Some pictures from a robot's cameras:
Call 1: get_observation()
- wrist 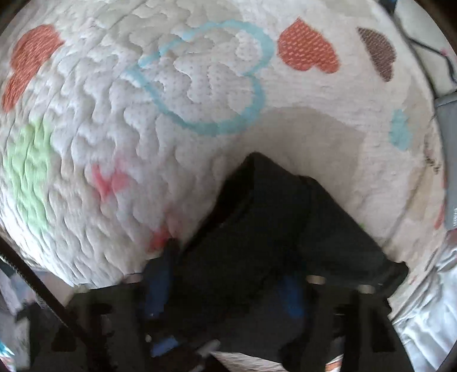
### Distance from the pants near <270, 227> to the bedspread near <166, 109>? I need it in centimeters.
9.5

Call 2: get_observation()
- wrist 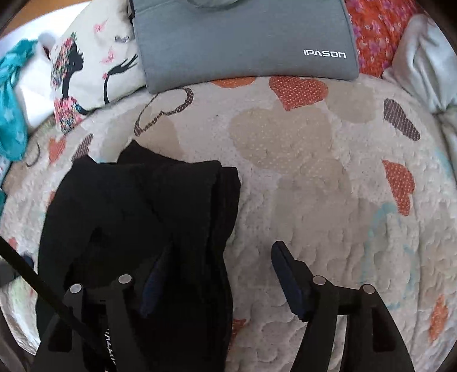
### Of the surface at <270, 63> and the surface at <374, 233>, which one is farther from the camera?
surface at <270, 63>

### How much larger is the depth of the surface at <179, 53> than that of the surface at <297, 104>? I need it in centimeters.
4.1

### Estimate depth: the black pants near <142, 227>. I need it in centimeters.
12.2

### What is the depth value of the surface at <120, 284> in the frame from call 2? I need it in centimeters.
6.4

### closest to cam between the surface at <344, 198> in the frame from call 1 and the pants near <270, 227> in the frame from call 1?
pants near <270, 227> in the frame from call 1

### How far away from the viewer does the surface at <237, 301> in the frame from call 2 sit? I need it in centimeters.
11.3

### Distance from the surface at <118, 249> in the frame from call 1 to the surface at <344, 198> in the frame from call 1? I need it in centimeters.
18.6

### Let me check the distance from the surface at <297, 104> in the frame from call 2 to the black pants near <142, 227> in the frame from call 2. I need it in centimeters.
21.5

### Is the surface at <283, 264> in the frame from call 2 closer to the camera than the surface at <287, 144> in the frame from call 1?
yes

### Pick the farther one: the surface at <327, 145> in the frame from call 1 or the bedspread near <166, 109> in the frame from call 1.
surface at <327, 145> in the frame from call 1

